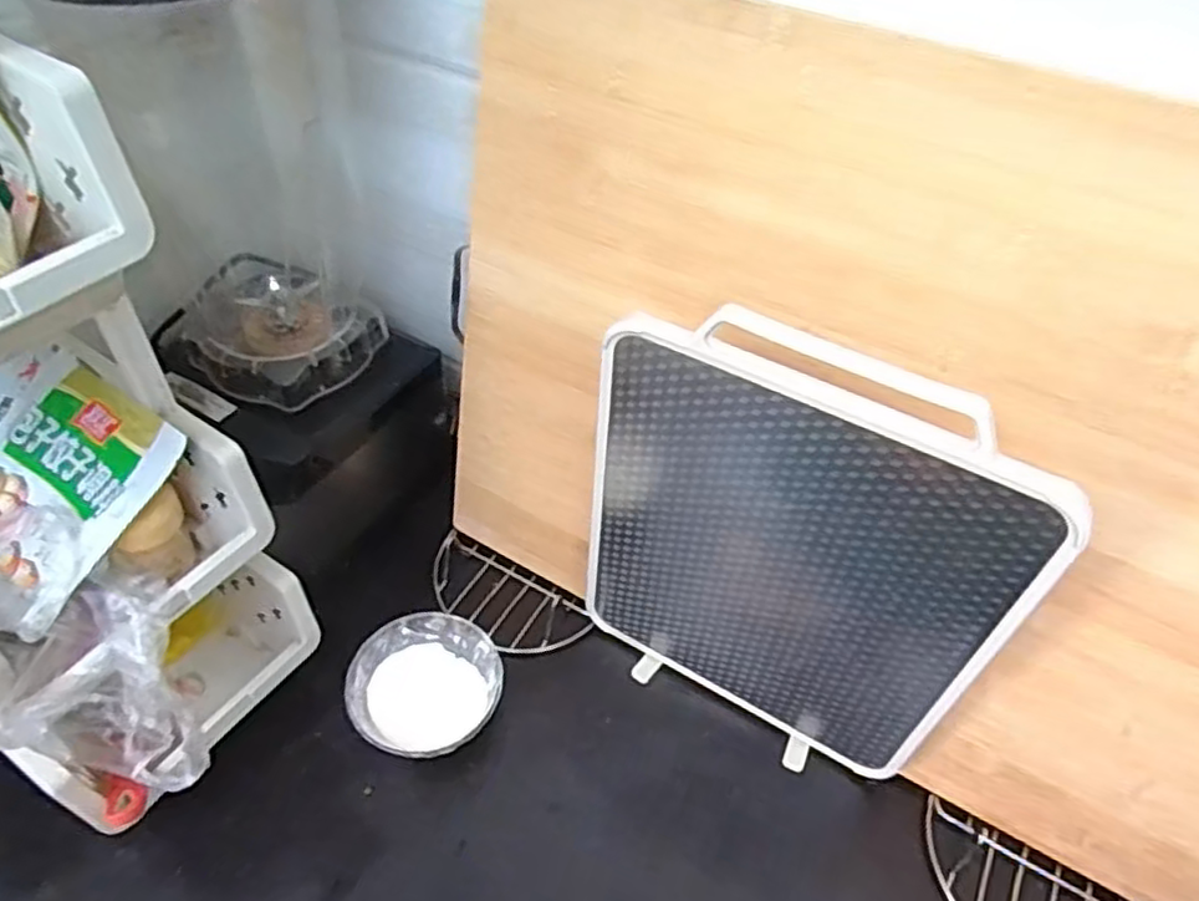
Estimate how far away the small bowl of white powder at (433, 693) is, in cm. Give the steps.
Endpoints: (344, 684), (504, 684)
True size ≈ 13.4 cm
Apparent size = 504 - 344 = 160 px
Focal length ≈ 780 px
Distance from the camera = focal length · true size / apparent size = 780 · 13.4 / 160 = 65.3 cm
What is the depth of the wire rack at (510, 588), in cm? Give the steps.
Endpoints: (439, 546), (592, 632)
True size ≈ 16.5 cm
Apparent size = √((592 - 439)² + (632 - 546)²) = 176 px
Distance from the camera = focal length · true size / apparent size = 780 · 16.5 / 176 = 73.1 cm
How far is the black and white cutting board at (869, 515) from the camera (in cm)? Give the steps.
Endpoints: (588, 543), (1087, 543)
True size ≈ 35.3 cm
Apparent size = 1087 - 588 = 499 px
Distance from the camera = focal length · true size / apparent size = 780 · 35.3 / 499 = 55.2 cm
